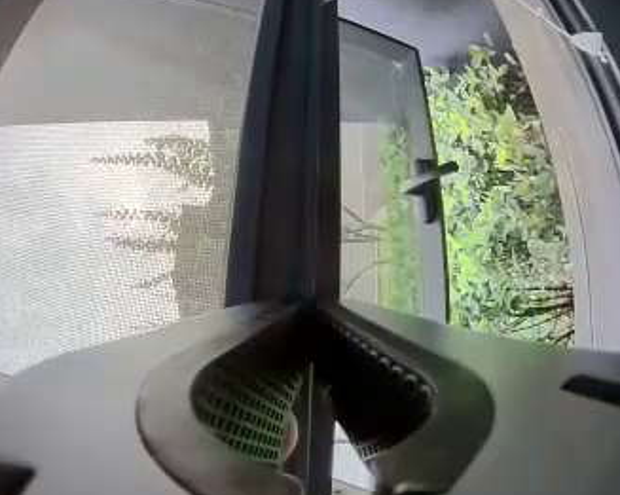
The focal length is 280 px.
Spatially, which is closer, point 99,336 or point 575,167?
point 575,167

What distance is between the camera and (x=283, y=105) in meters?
0.123

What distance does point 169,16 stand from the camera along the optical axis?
1.156ft

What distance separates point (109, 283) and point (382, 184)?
0.434m

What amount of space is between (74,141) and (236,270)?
14.18 inches

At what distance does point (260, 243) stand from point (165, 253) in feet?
0.917

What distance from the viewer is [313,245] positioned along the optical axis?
0.127 meters

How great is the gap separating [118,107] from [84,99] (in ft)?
0.173

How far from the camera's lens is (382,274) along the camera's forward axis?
473mm

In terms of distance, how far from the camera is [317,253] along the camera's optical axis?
12.8cm

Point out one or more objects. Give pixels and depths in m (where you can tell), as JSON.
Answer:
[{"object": "window handle", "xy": [429, 183]}, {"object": "bar", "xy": [294, 91], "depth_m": 0.122}]

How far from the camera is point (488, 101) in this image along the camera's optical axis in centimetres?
46.8

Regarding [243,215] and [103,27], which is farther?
[103,27]

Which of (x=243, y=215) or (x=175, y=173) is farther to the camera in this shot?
(x=175, y=173)

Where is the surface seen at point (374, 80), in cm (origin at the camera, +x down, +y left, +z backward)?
(-32.7, -13.2, -49.8)

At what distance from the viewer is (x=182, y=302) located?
0.359m

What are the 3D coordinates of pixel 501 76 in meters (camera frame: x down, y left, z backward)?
(-0.299, -0.371, -0.415)

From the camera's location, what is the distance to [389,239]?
482mm
